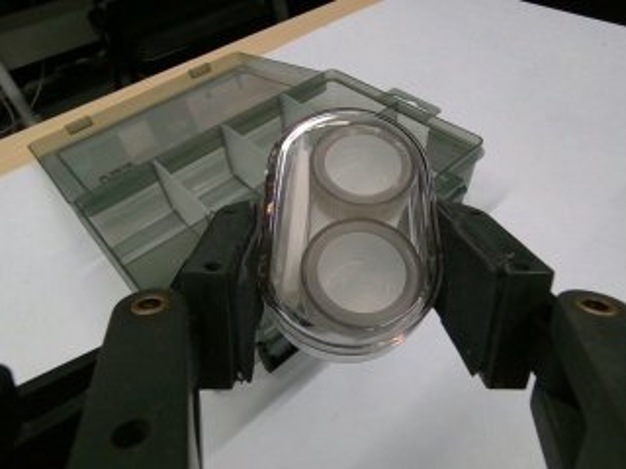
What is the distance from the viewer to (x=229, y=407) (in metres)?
0.19

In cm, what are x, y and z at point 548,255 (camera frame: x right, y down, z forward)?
(13.1, 1.1, 23.3)

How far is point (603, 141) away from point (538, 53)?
5.37 inches

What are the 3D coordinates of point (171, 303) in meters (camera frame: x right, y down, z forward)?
(-0.023, 0.011, 0.070)

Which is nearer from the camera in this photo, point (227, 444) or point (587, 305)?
point (587, 305)

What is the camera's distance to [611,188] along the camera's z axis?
0.26m

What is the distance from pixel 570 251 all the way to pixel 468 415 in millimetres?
116

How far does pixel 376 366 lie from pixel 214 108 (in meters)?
0.25

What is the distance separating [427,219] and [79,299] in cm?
21.4

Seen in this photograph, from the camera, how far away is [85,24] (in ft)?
4.45

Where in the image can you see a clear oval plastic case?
(349,229)

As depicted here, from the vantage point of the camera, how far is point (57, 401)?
6.7cm

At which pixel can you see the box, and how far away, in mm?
(198, 167), 279 mm

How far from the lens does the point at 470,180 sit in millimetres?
254

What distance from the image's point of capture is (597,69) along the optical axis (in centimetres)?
36.3

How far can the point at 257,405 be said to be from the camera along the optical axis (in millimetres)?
189

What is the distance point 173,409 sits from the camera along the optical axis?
0.05m

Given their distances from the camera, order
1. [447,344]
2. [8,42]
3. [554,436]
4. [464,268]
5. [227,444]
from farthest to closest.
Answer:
[8,42]
[447,344]
[227,444]
[464,268]
[554,436]

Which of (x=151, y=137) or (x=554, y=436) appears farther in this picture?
(x=151, y=137)
